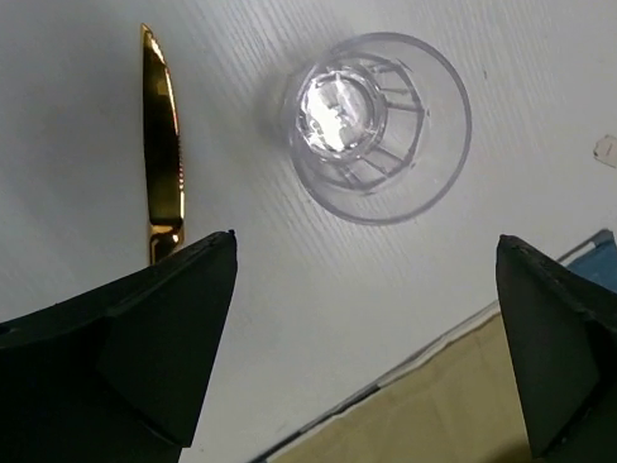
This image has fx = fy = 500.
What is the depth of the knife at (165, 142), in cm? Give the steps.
Actual size: about 1.8 cm
Opposite edges: (143, 144), (178, 142)
Size in pixels = sqrt((178 - 143)^2 + (144 - 142)^2) = 35 px
Distance from the camera = focal length * actual size / size in pixels = 500 * 1.8 / 35 = 25.7 cm
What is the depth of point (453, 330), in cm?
35.8
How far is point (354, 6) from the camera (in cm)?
28.5
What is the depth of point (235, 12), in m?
0.266
